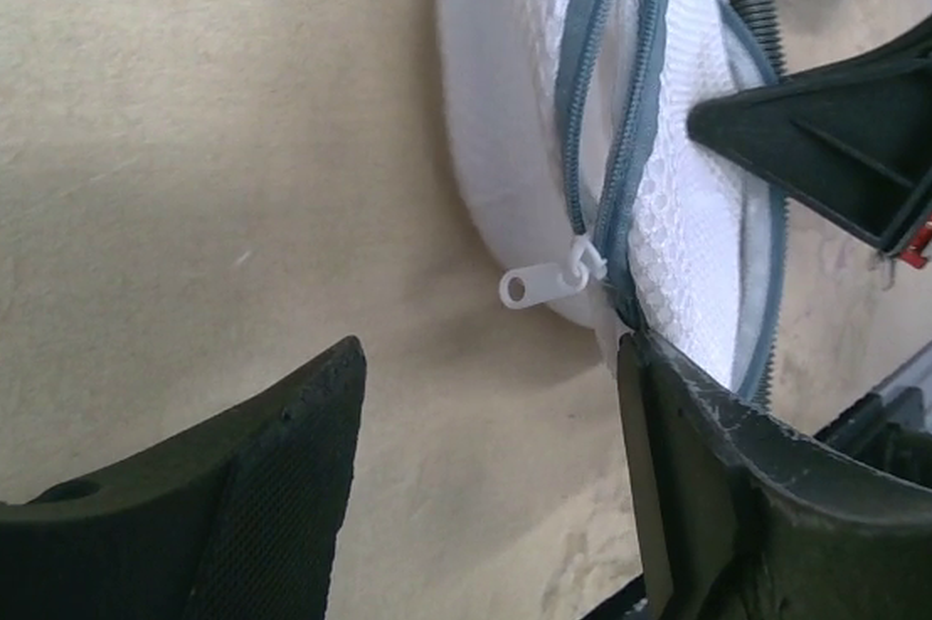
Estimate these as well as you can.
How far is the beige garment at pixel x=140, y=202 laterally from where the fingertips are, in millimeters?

left 73 mm

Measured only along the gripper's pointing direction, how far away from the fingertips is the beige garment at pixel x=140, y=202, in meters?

roughly 0.020 m

